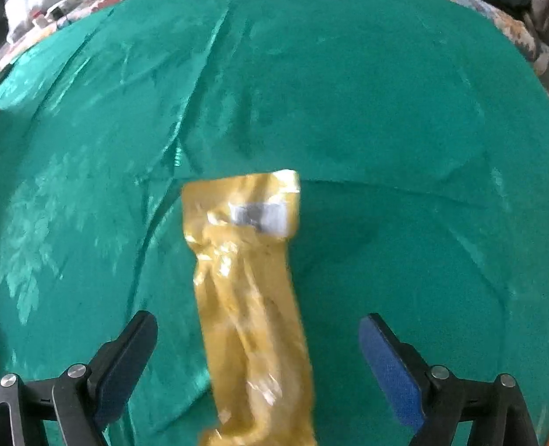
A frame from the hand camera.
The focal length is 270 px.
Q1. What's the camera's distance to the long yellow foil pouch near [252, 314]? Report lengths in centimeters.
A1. 12.2 centimeters

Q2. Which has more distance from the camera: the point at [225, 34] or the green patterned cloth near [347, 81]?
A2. the point at [225, 34]

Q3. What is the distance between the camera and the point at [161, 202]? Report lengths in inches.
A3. 6.4 inches

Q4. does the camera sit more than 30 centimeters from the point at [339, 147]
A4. no

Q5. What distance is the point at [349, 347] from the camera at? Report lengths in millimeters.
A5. 129 millimeters

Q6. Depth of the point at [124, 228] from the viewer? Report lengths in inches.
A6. 6.3 inches

